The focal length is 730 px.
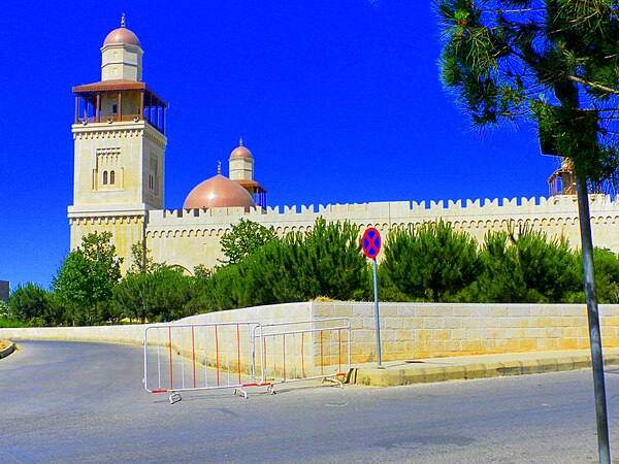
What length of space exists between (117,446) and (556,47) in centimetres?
436

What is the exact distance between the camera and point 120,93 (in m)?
54.8

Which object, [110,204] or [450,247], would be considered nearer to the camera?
[450,247]

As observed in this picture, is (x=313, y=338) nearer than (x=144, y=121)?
Yes

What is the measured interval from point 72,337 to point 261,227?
1616cm

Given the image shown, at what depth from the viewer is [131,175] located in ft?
185

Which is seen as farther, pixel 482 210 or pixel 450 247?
pixel 482 210

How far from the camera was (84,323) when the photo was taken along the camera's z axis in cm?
4355

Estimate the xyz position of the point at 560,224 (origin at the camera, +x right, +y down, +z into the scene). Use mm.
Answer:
(17250, -530, 50240)

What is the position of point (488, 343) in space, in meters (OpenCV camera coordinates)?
(3.10, 1.94, 12.65)

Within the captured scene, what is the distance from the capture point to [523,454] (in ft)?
17.5

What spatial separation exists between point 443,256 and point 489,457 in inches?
651

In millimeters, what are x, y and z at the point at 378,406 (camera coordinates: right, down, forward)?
(729, 1860, 7744)

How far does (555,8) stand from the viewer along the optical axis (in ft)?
11.6

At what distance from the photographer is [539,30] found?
3.61 m

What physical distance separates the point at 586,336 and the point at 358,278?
9.72 m

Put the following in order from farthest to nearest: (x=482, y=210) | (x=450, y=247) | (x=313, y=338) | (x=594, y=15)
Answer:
(x=482, y=210) > (x=450, y=247) > (x=313, y=338) > (x=594, y=15)

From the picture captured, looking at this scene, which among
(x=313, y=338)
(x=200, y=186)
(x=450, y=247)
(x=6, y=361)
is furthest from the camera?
(x=200, y=186)

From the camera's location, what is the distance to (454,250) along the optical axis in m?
21.6

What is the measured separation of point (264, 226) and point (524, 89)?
50.5m

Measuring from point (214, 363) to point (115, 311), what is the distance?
29.1m

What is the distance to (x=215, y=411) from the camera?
7.73 meters

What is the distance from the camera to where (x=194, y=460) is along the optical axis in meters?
5.17
